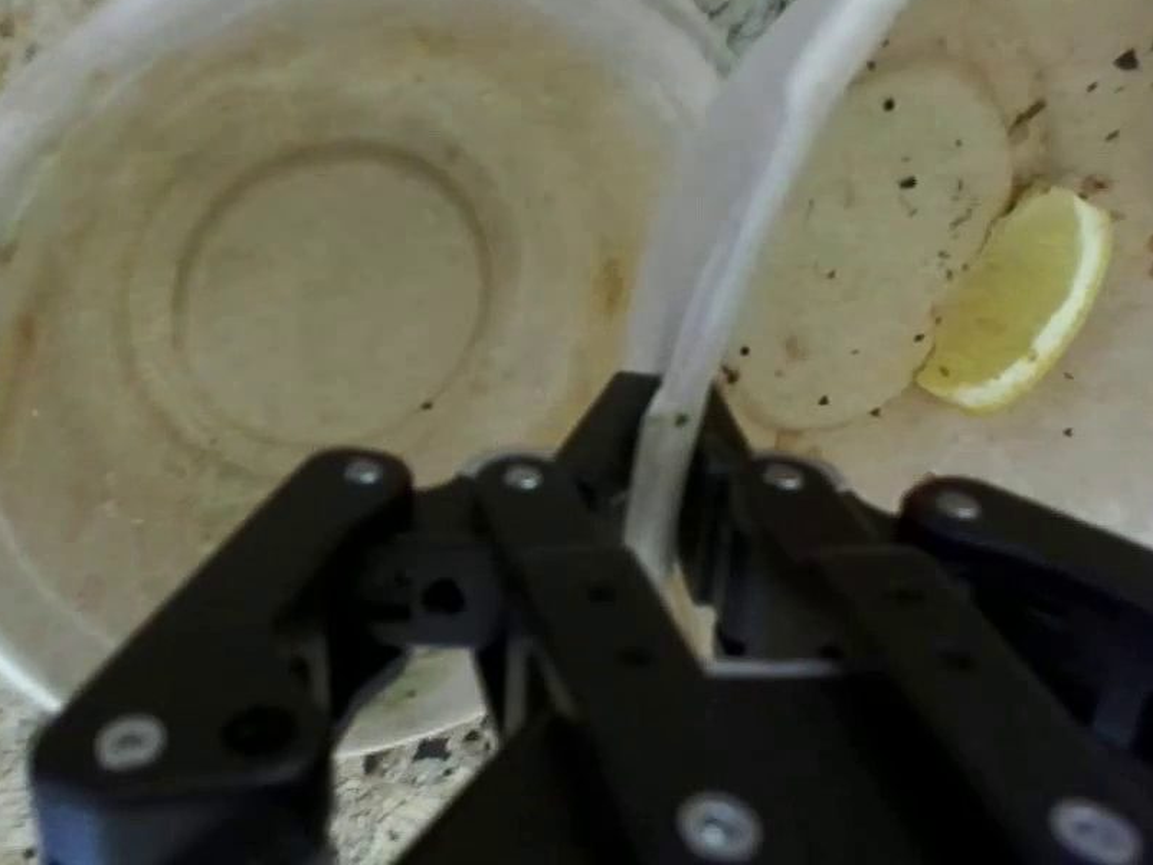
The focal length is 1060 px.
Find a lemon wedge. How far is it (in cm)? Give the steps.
Location: (1011, 315)
Edges: (957, 404), (1082, 200)
Apparent size = sqrt((1082 - 957)^2 + (404 - 200)^2) = 239 px
True size ≈ 5.4 cm
Distance from the camera = focal length * true size / apparent size = 1060 * 5.4 / 239 = 23.9 cm
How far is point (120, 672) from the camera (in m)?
0.092
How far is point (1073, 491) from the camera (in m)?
0.252
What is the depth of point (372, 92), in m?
0.257
